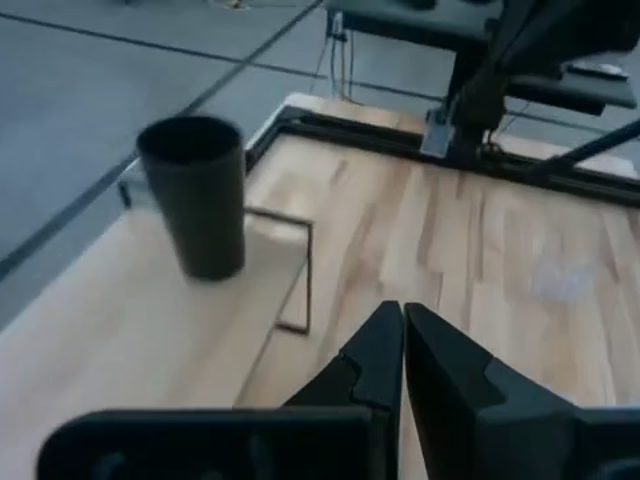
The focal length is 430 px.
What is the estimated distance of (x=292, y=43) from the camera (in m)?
2.71

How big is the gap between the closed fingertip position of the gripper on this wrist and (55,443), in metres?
0.08

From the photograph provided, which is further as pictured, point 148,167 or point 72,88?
point 72,88

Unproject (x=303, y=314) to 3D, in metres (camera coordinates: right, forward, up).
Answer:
(-0.018, 0.504, -0.086)

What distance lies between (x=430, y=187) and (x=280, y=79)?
6.511 ft

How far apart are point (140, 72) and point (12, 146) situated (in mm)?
743

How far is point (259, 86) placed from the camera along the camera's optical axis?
237.4 cm

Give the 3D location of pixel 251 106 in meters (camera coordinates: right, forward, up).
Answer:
(-0.343, 2.249, 0.682)

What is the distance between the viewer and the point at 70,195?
1.82m

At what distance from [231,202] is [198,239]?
0.04m

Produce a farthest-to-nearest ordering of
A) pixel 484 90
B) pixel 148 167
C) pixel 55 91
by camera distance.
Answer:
pixel 55 91, pixel 484 90, pixel 148 167

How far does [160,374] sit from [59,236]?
1618mm

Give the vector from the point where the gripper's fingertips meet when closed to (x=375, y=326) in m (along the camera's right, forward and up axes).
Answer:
(-0.010, -0.019, 0.002)

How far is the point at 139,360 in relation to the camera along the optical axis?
0.31m

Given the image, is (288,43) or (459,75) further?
(288,43)

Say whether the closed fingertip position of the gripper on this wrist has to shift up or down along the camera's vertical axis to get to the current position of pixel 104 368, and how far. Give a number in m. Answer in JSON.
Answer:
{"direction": "down", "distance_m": 0.066}

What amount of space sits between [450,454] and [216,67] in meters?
2.68

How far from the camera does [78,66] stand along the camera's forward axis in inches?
95.91

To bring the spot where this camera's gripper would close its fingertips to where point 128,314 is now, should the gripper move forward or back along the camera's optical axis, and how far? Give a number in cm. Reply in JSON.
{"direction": "forward", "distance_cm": 22.2}

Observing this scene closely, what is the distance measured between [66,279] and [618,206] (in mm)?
726

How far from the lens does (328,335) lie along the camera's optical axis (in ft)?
1.60

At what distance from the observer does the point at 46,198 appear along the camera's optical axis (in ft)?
5.93

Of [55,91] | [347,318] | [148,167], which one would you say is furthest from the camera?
[55,91]

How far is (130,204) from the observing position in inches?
15.88

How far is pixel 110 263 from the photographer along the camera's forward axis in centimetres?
35.8

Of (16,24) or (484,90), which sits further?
(16,24)

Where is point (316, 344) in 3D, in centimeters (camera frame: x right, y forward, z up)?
(-0.3, 47.9, -11.6)
